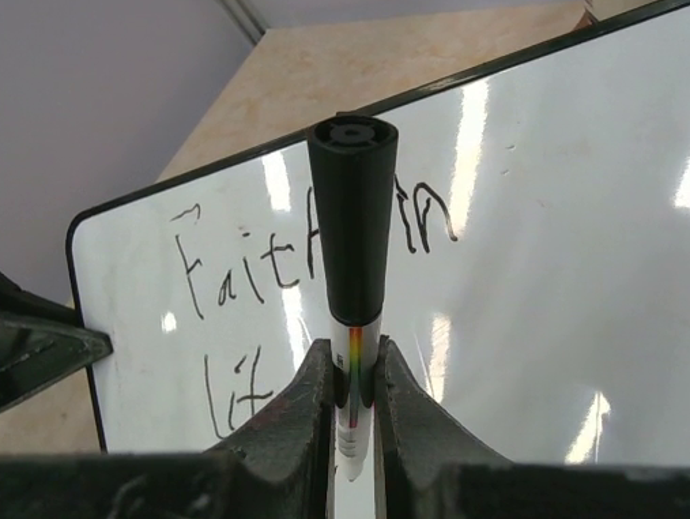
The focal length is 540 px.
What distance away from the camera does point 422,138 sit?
247 millimetres

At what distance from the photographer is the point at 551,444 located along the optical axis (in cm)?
21.4

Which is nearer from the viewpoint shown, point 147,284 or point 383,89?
point 147,284

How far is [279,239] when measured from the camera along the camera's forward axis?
0.29 meters

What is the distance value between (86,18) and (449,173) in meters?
0.65

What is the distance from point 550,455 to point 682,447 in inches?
1.94

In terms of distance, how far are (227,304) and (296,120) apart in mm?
392

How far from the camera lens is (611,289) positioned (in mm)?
205

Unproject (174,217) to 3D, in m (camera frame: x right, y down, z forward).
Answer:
(-0.101, -0.025, 0.325)

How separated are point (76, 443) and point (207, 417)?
0.30m

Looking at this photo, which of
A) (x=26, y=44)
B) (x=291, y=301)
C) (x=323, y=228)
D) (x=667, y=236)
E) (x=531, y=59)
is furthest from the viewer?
(x=26, y=44)

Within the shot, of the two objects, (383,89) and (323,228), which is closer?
(323,228)

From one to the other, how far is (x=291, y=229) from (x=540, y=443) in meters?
0.16

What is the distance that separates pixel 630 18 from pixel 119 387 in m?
0.35

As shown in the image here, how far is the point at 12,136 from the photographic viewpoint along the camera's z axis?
666 mm

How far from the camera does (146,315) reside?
13.37 inches

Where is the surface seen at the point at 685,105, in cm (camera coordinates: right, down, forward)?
(12.8, -5.8, 19.4)

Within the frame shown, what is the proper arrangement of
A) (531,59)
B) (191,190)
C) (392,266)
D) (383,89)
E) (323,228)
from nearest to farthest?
1. (323,228)
2. (531,59)
3. (392,266)
4. (191,190)
5. (383,89)

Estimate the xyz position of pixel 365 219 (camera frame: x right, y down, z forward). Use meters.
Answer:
(0.003, -0.006, 0.085)

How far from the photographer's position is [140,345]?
1.124 ft

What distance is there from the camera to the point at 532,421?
0.22m

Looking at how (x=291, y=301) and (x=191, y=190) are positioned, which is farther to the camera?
(x=191, y=190)

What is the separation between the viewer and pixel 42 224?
2.323ft
